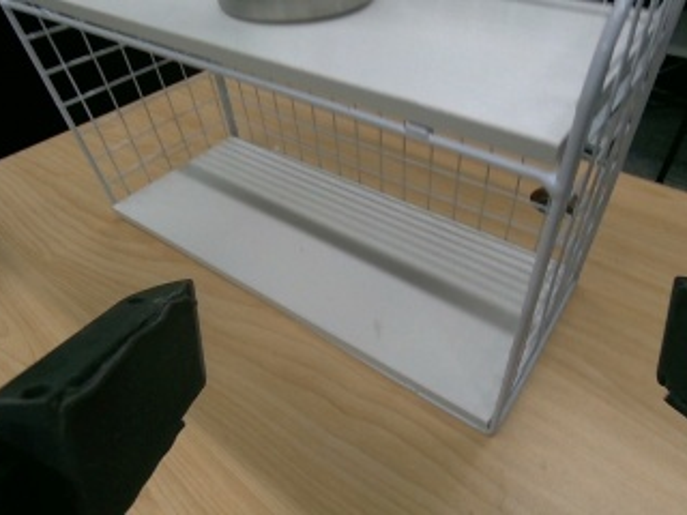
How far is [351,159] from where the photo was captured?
0.51 metres

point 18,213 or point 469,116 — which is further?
point 18,213

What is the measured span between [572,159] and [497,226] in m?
0.28

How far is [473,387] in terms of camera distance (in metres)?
0.29

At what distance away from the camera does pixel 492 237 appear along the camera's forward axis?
38.7 cm

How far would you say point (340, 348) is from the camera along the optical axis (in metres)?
0.34

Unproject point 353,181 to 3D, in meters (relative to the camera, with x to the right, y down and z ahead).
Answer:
(0.011, -0.075, 0.462)

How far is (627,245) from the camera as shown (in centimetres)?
38.3

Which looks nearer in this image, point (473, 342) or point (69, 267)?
point (473, 342)

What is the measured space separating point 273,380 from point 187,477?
7.6 centimetres

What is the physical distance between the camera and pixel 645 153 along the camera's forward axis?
165.5 centimetres

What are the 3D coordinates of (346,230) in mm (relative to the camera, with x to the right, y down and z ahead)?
(4, -23, 408)

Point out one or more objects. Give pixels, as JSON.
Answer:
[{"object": "rack", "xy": [544, 258]}]

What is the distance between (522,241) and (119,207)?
37.8 centimetres

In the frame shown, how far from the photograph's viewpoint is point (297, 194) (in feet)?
1.48

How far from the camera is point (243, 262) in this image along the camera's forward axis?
15.45 inches

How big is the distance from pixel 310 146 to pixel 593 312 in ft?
1.14

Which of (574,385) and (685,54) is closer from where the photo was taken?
(574,385)
